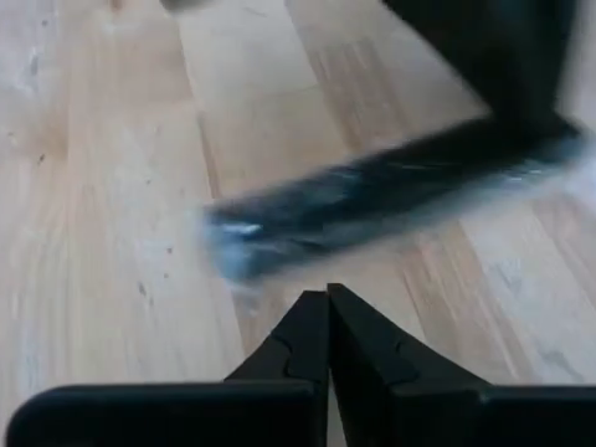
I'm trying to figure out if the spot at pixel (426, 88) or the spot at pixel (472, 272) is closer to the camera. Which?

The spot at pixel (472, 272).

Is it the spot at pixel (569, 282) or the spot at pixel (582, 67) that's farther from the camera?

The spot at pixel (582, 67).

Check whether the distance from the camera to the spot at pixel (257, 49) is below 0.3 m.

Yes.

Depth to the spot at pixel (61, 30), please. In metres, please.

~0.170 m.

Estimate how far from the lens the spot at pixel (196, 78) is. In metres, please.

~0.152 m.

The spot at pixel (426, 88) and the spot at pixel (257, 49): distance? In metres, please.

~0.067 m.

